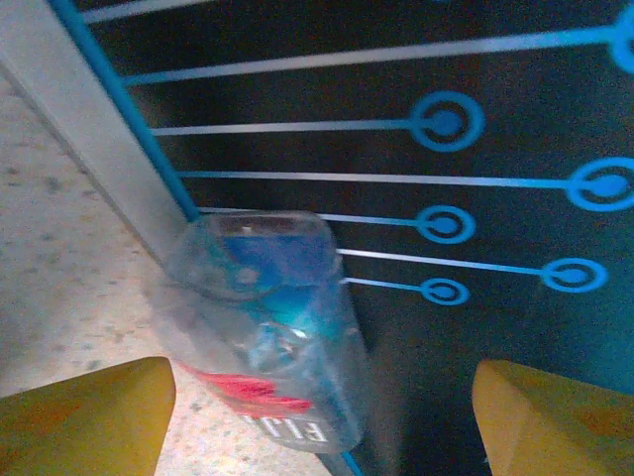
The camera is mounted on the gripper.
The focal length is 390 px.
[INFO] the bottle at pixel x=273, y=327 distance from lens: 4.3 in
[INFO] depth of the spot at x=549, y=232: 4.3 in
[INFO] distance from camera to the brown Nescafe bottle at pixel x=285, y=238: brown Nescafe bottle not found
